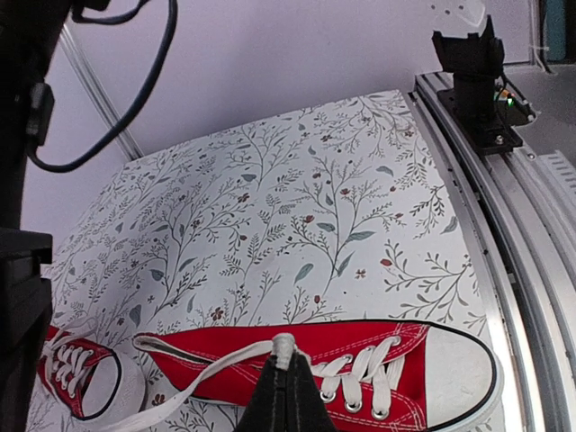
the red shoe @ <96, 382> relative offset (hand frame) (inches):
6.5 left / 5.3 down / 2.3 forward
